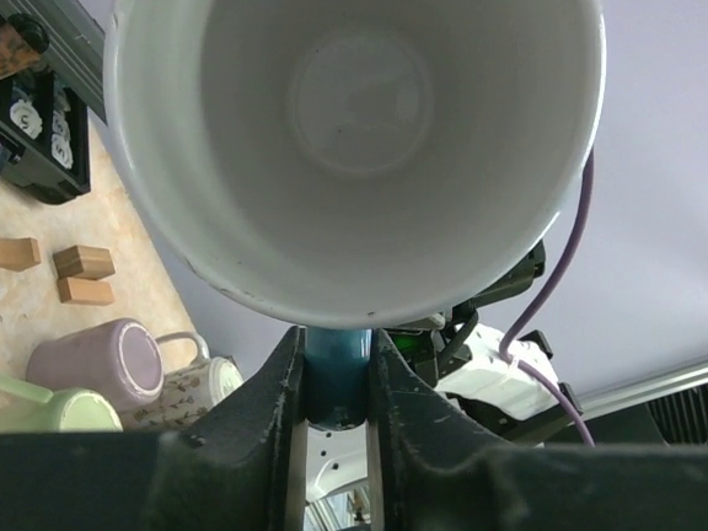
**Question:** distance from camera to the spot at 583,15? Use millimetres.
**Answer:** 89mm

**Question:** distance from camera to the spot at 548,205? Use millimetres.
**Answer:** 93mm

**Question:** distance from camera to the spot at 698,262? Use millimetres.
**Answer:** 872mm

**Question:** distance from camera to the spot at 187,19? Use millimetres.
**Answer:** 98mm

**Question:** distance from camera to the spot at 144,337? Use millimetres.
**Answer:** 501mm

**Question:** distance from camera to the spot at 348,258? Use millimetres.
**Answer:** 109mm

